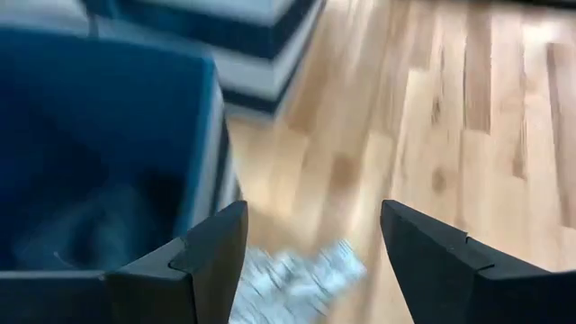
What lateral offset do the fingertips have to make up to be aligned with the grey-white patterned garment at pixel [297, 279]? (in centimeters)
Left by 0.2 centimetres.

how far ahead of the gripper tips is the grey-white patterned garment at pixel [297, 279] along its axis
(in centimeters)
Approx. 19.9 centimetres.

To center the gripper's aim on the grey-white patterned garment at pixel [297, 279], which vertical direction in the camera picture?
Down.

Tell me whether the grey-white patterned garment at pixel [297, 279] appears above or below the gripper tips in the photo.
Below.

